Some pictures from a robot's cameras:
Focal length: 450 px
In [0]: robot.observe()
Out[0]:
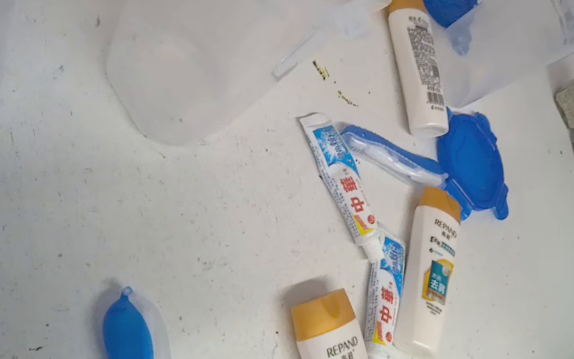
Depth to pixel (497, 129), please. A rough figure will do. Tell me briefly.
It's 0.47 m away.
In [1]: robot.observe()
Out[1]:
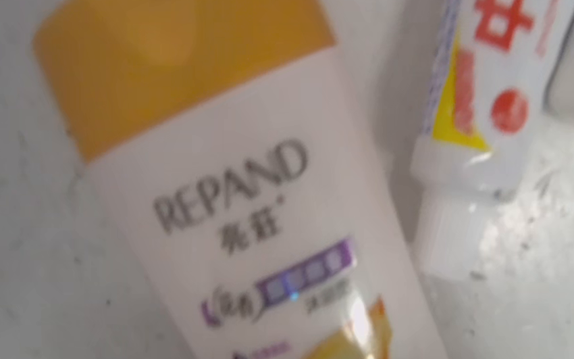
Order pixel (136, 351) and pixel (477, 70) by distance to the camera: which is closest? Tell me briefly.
Pixel (477, 70) is closer.
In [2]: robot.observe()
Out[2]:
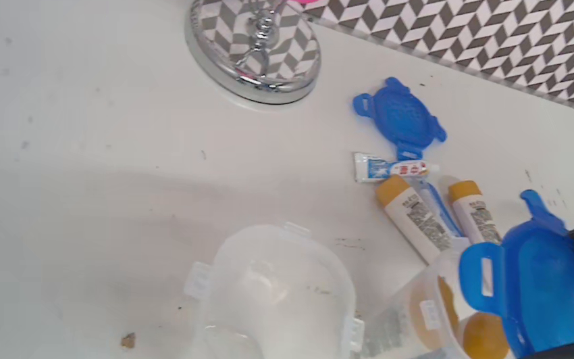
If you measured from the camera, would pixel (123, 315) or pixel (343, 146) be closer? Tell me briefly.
Going with pixel (123, 315).
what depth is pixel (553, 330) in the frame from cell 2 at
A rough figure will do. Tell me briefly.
Somewhere near 0.22 m.
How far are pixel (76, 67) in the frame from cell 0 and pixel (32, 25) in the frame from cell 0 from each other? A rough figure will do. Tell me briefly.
About 0.03 m apart.
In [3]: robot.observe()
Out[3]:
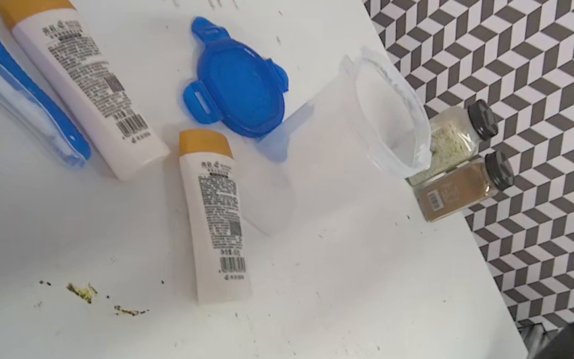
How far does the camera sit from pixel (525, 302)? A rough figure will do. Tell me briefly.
The depth is 0.65 m.
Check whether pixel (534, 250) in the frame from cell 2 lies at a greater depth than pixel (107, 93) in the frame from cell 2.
No.
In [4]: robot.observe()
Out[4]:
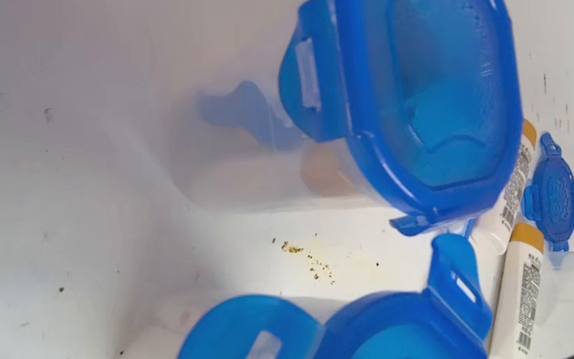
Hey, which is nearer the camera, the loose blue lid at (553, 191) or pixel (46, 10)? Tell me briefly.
Pixel (46, 10) is nearer.
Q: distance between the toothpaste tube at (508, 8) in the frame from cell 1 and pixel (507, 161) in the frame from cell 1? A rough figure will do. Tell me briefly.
Around 0.02 m, point to point.
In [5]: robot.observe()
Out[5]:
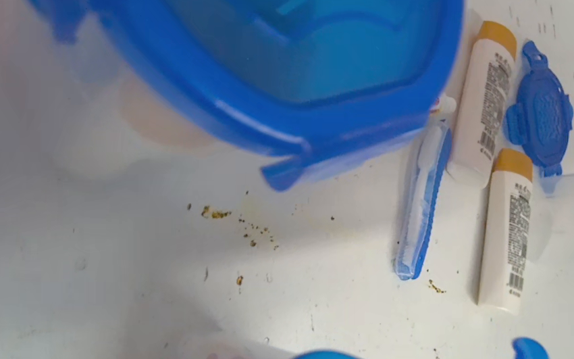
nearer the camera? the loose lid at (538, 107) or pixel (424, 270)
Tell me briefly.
I'd say pixel (424, 270).
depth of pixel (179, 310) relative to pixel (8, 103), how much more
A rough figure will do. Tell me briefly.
Approximately 0.03 m.
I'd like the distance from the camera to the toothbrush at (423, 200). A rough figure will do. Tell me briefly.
Maybe 0.30 m.
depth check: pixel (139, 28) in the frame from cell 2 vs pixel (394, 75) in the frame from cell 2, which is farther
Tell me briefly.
Looks like pixel (394, 75) in the frame from cell 2.
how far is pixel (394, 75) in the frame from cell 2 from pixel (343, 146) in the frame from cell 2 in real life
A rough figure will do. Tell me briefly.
approx 0.16 m
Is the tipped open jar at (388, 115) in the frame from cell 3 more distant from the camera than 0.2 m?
Yes.
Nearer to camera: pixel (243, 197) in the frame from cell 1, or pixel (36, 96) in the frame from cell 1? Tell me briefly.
I'd say pixel (243, 197) in the frame from cell 1.
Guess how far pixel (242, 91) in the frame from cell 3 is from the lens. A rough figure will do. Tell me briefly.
Somewhere near 0.41 m.
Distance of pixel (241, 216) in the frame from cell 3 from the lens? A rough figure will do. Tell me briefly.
It's 0.36 m away.
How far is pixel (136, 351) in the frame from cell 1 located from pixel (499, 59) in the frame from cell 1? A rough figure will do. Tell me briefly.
Just about 0.08 m.
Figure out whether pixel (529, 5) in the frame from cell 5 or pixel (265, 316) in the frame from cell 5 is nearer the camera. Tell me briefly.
Should be pixel (265, 316) in the frame from cell 5.
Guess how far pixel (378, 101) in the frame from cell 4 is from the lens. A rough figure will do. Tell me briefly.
It's roughly 0.12 m from the lens.
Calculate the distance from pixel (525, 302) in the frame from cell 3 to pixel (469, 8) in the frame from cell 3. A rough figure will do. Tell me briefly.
It's about 0.41 m.
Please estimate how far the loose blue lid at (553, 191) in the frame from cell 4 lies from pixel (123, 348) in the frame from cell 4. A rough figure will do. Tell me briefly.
About 0.42 m, straight-line.
